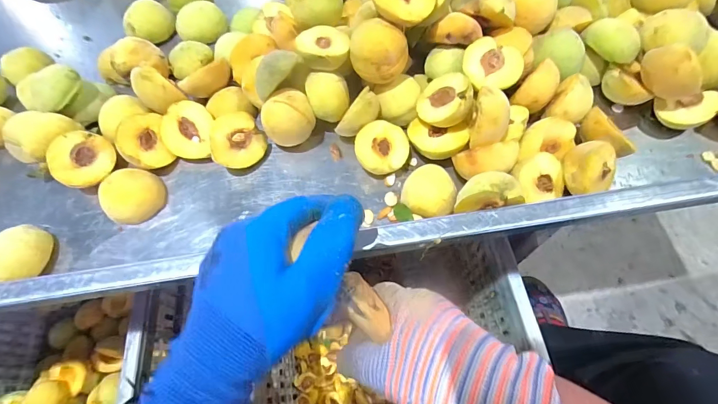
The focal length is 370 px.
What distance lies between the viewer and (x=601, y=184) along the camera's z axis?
36.0 cm

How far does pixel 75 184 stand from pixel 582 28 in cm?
57.1

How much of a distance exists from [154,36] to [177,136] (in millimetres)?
183

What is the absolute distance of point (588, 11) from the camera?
1.422ft

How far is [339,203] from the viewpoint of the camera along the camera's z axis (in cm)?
21.5

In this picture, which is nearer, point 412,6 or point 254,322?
point 254,322

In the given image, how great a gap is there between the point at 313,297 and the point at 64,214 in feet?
1.132

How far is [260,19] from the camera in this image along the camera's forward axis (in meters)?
0.461

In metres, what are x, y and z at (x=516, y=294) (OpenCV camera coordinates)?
(0.197, 0.116, 0.464)

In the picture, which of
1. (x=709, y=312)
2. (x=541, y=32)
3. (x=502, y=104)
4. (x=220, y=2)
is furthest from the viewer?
(x=709, y=312)

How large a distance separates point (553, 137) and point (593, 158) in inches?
1.82

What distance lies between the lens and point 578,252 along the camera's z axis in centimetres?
75.3

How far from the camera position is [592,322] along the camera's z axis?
0.712m

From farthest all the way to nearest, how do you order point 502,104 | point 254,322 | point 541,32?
point 541,32, point 502,104, point 254,322

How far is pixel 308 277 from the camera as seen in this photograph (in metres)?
0.194

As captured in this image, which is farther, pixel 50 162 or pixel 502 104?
pixel 50 162

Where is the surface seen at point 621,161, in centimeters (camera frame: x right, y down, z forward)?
(28.4, -4.4, 40.4)

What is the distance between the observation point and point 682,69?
0.361 m

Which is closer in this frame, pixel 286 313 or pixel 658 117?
pixel 286 313

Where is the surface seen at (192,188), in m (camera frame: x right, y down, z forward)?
(-0.180, -0.014, 0.406)

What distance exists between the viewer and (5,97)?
0.466 meters

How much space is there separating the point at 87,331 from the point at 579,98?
85.6 centimetres

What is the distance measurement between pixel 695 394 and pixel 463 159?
0.251 m
